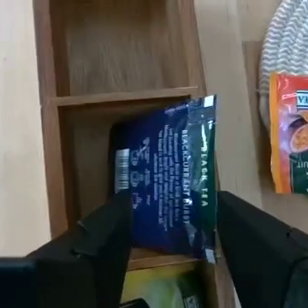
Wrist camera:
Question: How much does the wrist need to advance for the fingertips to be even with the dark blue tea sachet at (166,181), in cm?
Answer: Roughly 1.9 centimetres

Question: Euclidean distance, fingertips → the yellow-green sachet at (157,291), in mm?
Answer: Roughly 41 millimetres

